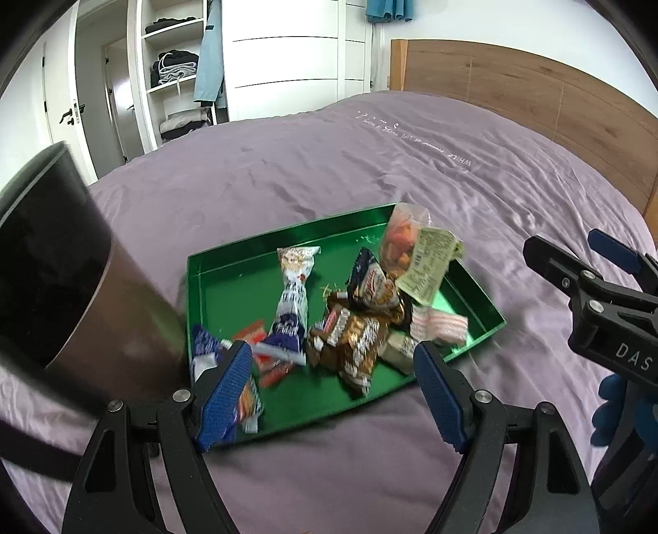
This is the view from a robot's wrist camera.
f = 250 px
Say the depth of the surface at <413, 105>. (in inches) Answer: Somewhere near 29.3in.
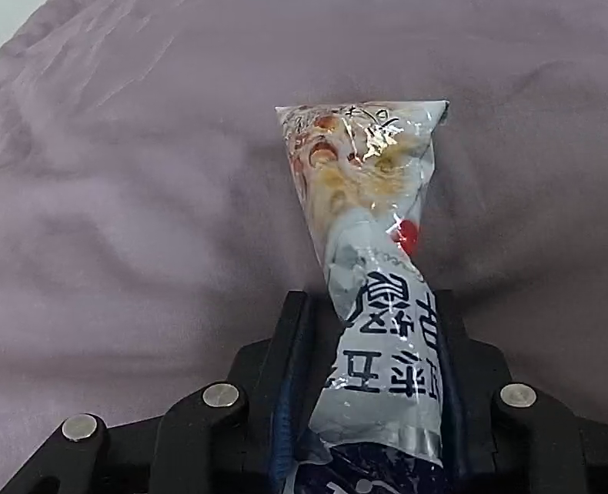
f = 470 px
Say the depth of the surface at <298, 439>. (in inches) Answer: Somewhere near 3.1in.
